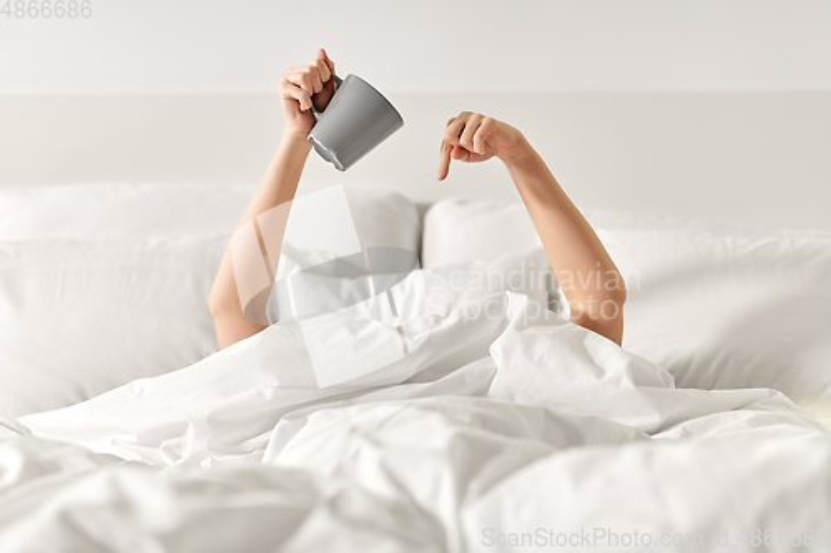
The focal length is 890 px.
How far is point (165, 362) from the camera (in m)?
1.332
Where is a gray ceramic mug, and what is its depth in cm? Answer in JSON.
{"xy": [353, 122], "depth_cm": 104.9}
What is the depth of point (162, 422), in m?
1.051
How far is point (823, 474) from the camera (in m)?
0.753
